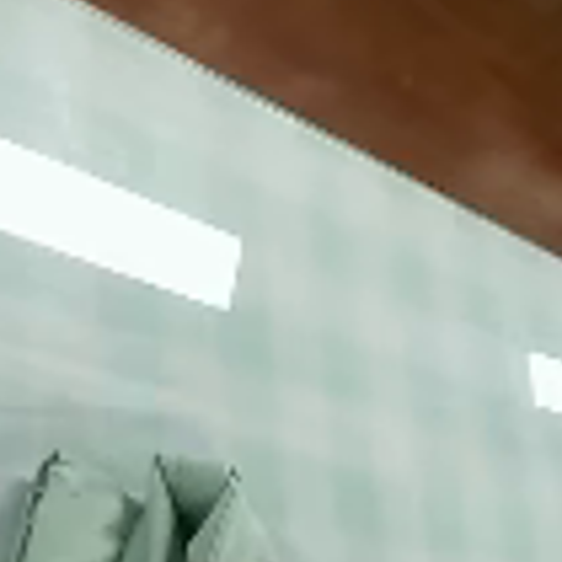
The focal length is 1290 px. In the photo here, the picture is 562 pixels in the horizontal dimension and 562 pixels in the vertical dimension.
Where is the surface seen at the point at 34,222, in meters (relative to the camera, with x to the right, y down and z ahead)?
(-0.109, -0.026, 0.577)

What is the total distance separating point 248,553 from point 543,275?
41.9cm

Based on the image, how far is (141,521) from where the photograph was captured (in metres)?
0.547

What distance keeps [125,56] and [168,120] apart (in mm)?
38

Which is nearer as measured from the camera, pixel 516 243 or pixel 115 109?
pixel 115 109

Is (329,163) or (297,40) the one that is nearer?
(329,163)

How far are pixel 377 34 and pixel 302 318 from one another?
2009 millimetres

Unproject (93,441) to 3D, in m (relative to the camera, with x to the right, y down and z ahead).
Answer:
(-0.081, 0.069, 0.551)

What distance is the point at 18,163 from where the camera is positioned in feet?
1.916

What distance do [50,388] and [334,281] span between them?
23.2 centimetres

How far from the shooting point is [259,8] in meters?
2.358

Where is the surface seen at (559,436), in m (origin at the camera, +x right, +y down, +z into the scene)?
(0.187, 0.104, 0.860)

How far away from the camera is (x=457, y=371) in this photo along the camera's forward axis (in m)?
0.795

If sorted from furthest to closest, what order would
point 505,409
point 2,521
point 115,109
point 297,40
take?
point 297,40 > point 505,409 > point 115,109 > point 2,521

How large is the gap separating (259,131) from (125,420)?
0.740ft

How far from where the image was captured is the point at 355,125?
2432mm

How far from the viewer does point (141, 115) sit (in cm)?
66.1

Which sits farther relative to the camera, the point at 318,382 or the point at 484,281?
the point at 484,281

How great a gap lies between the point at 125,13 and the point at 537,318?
1.325 meters

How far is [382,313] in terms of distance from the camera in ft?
2.485

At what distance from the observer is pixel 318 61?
7.981 ft

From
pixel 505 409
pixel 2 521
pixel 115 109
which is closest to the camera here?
pixel 2 521

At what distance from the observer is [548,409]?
2.835 ft
